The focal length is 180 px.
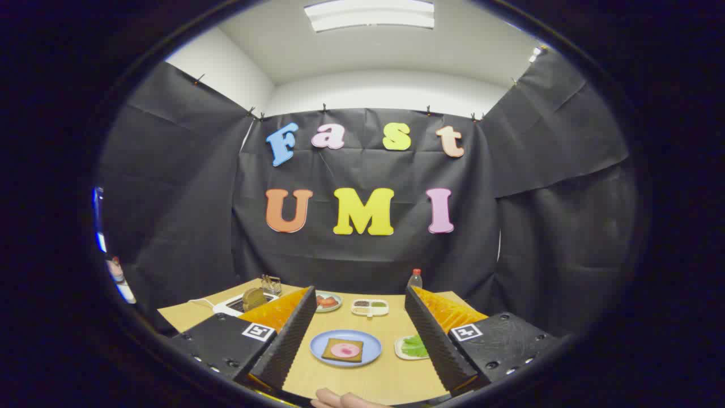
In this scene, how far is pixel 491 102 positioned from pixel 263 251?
2.70 metres

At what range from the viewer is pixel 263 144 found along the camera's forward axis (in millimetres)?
1118

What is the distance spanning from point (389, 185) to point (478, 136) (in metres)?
0.84

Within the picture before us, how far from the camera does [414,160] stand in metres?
1.12

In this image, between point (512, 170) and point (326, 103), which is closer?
point (512, 170)

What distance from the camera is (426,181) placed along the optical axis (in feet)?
3.60

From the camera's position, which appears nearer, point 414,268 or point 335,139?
point 414,268

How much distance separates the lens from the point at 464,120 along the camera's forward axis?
1125 millimetres

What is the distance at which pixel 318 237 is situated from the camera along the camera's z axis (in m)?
1.04

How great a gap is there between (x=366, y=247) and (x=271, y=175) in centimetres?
81.9

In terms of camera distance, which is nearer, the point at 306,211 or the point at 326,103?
the point at 306,211

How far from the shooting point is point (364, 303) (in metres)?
0.73

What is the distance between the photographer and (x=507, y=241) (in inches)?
33.84

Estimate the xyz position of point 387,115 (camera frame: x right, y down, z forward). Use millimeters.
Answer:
(147, -781, 1171)

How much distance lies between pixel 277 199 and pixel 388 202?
2.297 ft

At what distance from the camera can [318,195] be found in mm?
1085

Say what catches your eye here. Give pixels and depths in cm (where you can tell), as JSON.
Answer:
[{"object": "small white tray", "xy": [399, 351]}, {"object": "blue plate", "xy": [320, 344]}, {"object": "brown bread slice", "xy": [254, 298], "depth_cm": 35.6}, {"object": "small rack", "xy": [271, 284], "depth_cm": 67.6}, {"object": "red cap", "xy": [417, 271], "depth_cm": 68.1}]

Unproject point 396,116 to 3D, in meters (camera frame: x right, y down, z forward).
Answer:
(0.213, -0.772, 1.169)
